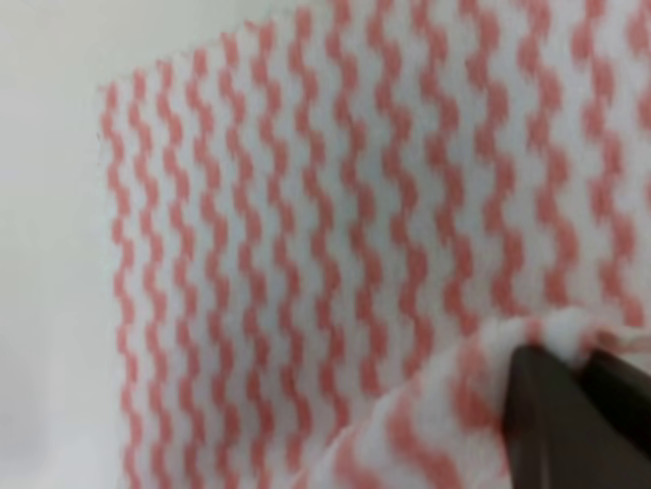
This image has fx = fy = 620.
[INFO] range to the spot at pixel (x=426, y=140): 18.6cm.
[INFO] range to the spot at pixel (x=321, y=22): 20.6cm.
[INFO] range to the spot at pixel (x=584, y=193): 16.6cm.
[INFO] range to the spot at pixel (x=376, y=49): 19.6cm.
[INFO] range to the spot at pixel (x=167, y=117): 22.7cm.
